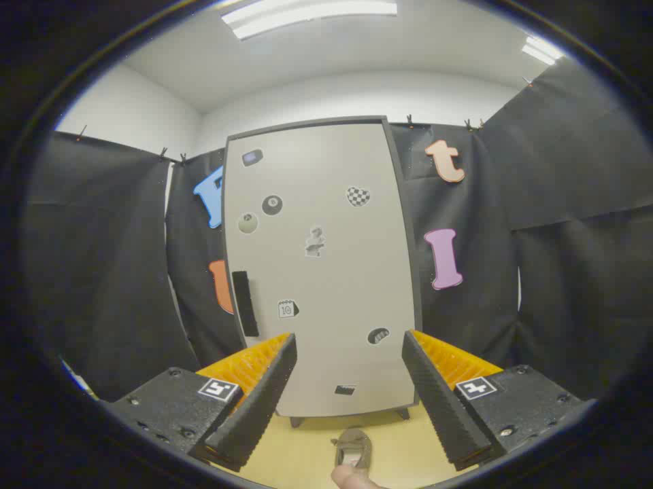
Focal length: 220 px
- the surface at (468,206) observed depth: 34.9in
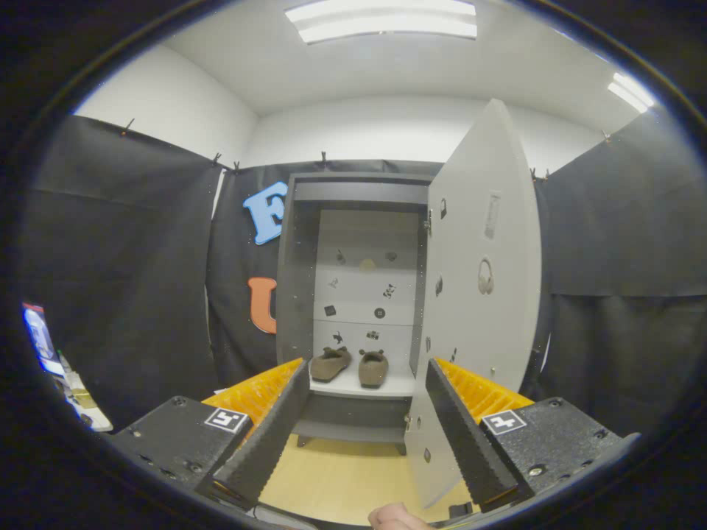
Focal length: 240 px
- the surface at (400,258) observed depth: 31.6in
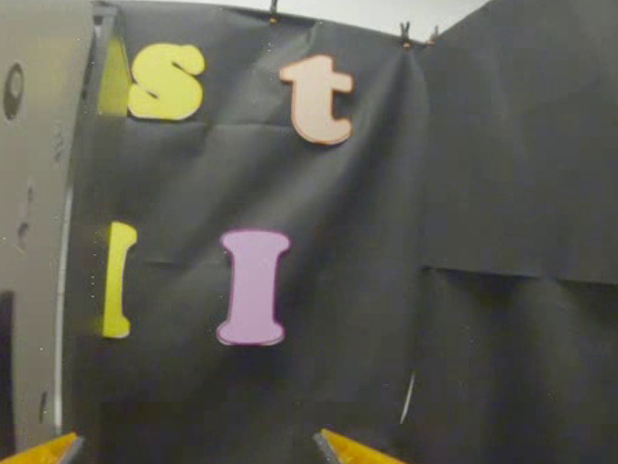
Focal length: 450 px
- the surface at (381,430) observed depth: 42.1in
